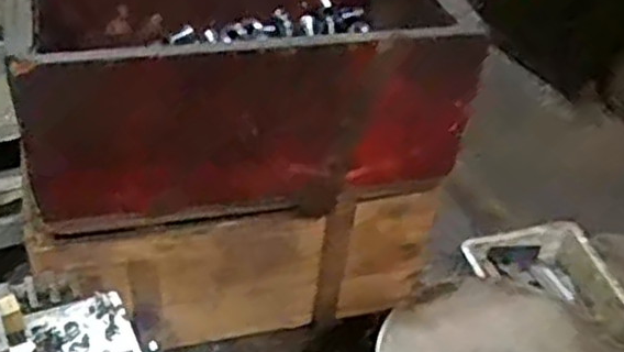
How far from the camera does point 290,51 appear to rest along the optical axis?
557mm

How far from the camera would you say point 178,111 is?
1.878 feet

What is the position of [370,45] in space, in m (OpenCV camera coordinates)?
(0.041, -0.093, 0.581)

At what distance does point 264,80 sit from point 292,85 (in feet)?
0.069

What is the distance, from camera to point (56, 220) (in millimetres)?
599

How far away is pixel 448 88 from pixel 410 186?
98mm

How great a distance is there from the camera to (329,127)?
60.5cm

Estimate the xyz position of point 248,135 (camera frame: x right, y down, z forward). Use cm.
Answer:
(-4.8, -3.0, 59.3)

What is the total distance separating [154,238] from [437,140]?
0.244 m

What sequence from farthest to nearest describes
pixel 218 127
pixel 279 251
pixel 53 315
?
pixel 279 251
pixel 218 127
pixel 53 315

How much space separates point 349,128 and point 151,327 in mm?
254

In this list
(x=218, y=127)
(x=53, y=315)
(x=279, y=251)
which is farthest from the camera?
(x=279, y=251)

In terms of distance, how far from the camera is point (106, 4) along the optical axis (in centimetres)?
74.6

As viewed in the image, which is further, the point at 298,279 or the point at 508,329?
the point at 298,279

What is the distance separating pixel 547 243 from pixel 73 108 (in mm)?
546

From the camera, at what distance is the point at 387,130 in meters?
0.632

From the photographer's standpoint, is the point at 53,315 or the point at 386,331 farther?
the point at 386,331

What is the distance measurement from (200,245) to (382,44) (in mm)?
225

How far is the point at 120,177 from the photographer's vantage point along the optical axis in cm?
59.2

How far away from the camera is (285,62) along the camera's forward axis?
55.9cm

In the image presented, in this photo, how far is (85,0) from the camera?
0.734 metres

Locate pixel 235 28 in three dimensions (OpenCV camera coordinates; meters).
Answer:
(-0.075, -0.144, 0.775)

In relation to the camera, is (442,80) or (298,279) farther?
(298,279)
